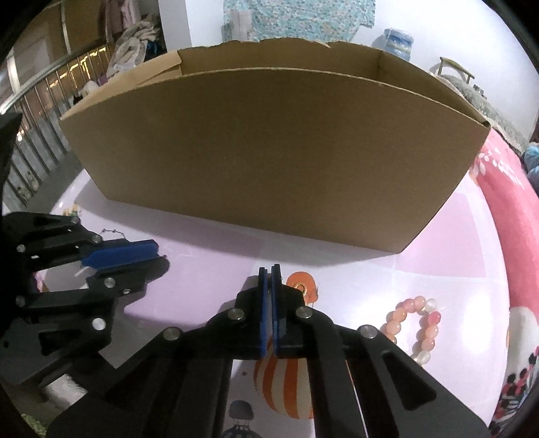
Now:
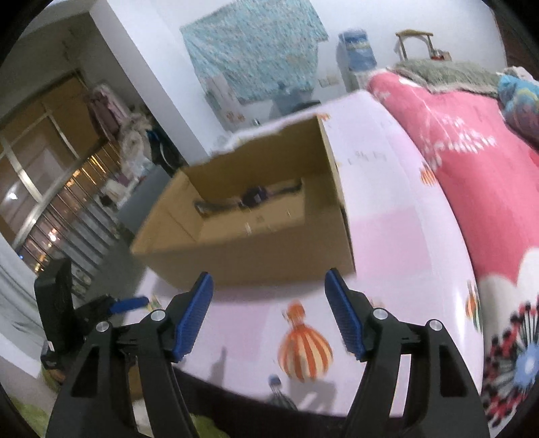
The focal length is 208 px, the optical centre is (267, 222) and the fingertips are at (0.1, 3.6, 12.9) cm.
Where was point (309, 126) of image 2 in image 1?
[365, 52]
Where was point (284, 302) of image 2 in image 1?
[281, 265]
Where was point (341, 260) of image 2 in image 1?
[403, 229]
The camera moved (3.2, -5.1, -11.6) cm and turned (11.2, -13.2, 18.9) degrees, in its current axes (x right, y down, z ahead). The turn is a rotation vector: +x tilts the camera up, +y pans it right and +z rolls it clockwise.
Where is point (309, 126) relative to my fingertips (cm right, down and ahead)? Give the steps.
Match in image 1: (365, 52)
Lens distortion: too large to triangulate
Depth by eye ≈ 30.1 cm
Right of the camera ≈ 6.8 cm
Down from the camera ≈ -15.4 cm
From the fingertips = (right, down, depth) − fingertips = (6.8, -15.4, 30.1) − (0.1, 3.6, 12.9) = (6.7, -19.0, 17.2) cm
Between the fingers? no
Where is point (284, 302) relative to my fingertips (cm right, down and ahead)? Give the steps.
Match in image 1: (281, 265)
Lens distortion: small
With the camera's turn undone = (281, 265) rotated by (-11.2, 13.2, -18.9) degrees = (355, 296)
Disparity in x = 355 − 284 = 71 px
Pixels from centre = 355 − 267 = 88 px
Depth = (focal length × move right − pixels from centre × move ahead) ÷ disparity = (208 × 3.2 − 88 × (-11.6)) ÷ 71 = (665.6 − (-1020.8)) ÷ 71 = 1686.4 ÷ 71 = 23.8 cm
Right of the camera ≈ 2.1 cm
Down from the camera ≈ 9.7 cm
From the fingertips = (right, down, depth) − fingertips = (2.1, 9.7, 23.8) − (0.1, 3.6, 12.9) = (2.0, 6.1, 10.9) cm
Between the fingers? no
